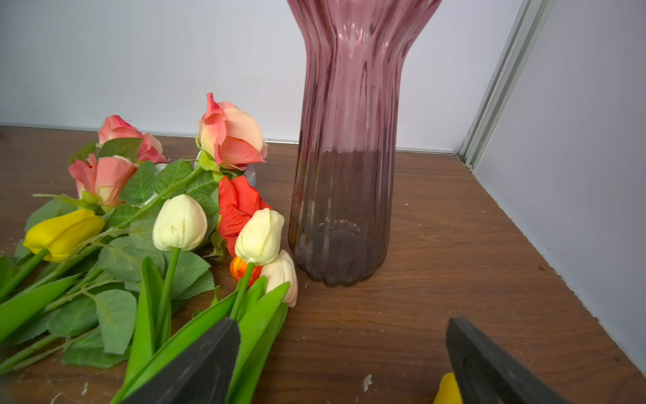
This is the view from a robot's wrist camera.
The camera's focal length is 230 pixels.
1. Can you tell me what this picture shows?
A tall pinkish-purple glass vase stands on a brown wooden surface beside a bunch of roses and tulips, with two dark gripper fingers at the bottom edge.
2. Measure how far the point at (78, 213) and the plain vase at (346, 210) are from each other. Answer in cm. Number only.
25.1
3. Compared with the point at (513, 219), is the plain vase at (346, 210) closer to the camera? True or false?
true
4. The point at (578, 24) and the point at (78, 213): which one is nearer to the camera?
point at (78, 213)
5. Work out whether the point at (268, 277) or the point at (230, 154) is the more distant one.
point at (230, 154)
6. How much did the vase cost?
The photo can't tell me that.
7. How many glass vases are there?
Just one.
